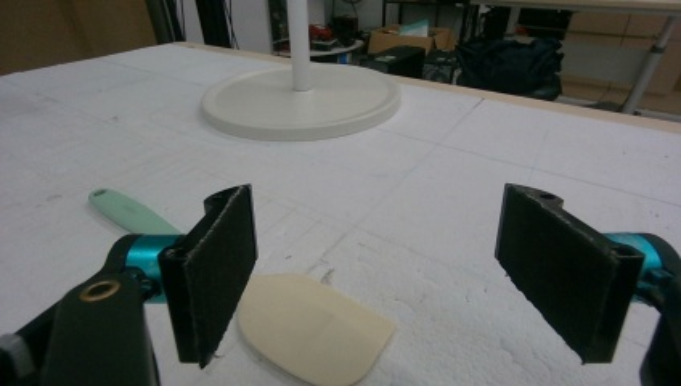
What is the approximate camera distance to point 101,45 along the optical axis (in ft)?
5.521

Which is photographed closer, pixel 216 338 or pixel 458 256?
pixel 216 338

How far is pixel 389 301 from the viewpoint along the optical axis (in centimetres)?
15.7

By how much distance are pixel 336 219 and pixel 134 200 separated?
0.130 m

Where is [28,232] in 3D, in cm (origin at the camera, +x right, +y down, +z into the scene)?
(-18.2, 2.3, 20.2)

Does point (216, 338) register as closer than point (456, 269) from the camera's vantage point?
Yes

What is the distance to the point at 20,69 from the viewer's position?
1455 mm

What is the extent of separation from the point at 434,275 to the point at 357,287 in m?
0.038

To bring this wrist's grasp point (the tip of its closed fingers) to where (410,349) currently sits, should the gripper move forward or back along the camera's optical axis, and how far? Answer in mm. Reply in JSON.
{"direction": "forward", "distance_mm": 25}

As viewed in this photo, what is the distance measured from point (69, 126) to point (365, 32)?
3.127 metres

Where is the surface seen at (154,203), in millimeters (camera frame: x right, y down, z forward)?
(-119, 7, 223)

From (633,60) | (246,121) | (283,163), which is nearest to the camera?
(283,163)

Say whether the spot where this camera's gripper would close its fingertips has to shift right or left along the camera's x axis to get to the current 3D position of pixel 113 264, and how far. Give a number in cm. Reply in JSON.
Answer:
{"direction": "left", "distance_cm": 5.7}

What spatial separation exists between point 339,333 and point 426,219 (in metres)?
0.090

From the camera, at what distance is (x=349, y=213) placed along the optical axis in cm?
21.2

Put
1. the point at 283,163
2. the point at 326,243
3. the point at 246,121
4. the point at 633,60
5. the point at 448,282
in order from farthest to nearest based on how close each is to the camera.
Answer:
the point at 633,60 → the point at 246,121 → the point at 283,163 → the point at 326,243 → the point at 448,282

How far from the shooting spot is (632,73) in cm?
178.3

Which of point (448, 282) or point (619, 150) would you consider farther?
point (619, 150)

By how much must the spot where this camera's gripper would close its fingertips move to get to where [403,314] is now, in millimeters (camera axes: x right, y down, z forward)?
(19, 46, 39)

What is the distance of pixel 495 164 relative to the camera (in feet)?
0.841

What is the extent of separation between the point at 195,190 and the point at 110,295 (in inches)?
7.35

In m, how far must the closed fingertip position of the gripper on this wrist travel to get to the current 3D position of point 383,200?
0.111

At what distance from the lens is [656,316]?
14.7 cm

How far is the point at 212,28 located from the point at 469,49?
99.9 centimetres

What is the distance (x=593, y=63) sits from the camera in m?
1.898

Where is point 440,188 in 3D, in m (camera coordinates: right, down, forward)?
(0.067, -0.002, 0.231)

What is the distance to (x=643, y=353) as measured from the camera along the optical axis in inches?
5.27
